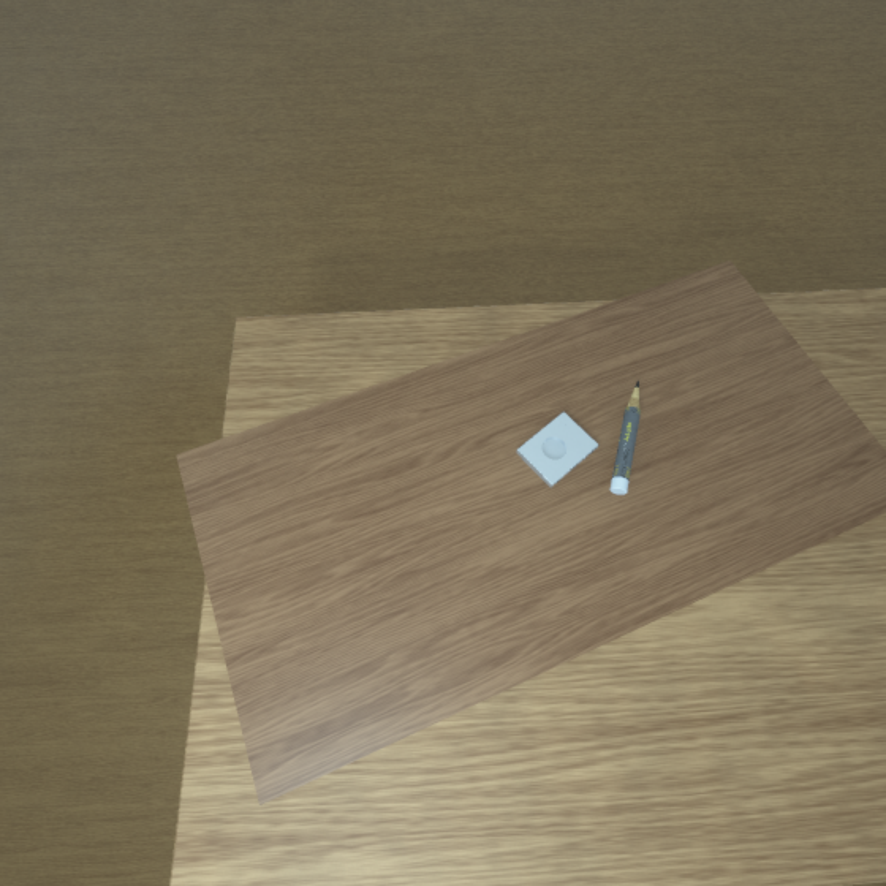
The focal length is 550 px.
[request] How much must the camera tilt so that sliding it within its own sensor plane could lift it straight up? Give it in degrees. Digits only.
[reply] 65
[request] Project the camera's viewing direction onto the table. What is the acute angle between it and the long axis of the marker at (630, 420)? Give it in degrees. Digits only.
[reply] 16
